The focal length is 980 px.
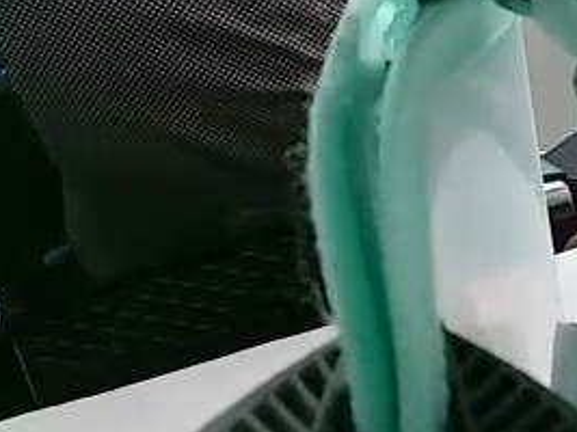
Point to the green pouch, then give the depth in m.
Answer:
[383,204], 0.122 m

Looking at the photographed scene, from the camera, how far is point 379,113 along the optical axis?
121 mm

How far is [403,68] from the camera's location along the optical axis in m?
0.121

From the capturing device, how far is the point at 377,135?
0.399ft

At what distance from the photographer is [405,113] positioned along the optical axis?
0.121 m

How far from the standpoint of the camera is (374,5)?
0.412 ft
